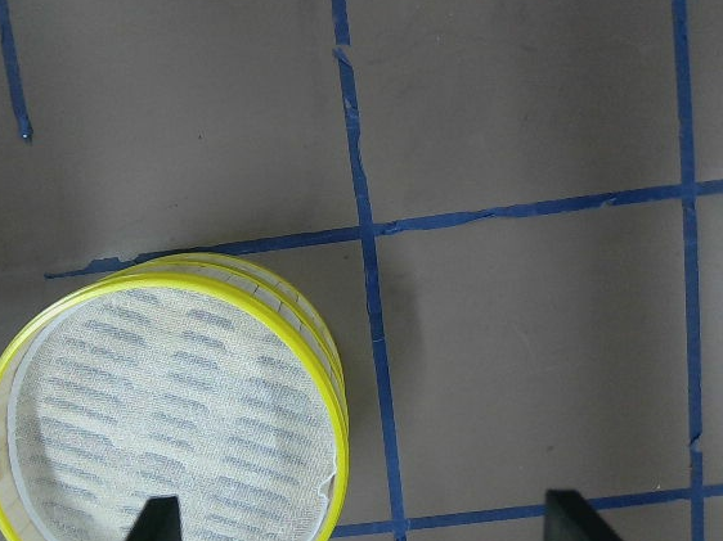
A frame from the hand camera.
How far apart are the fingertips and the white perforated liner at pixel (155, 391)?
around 24.9 centimetres
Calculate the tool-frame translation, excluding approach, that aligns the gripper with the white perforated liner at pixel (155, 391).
11.4 centimetres left and 3.0 centimetres down
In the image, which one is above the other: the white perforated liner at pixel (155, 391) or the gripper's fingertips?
the white perforated liner at pixel (155, 391)
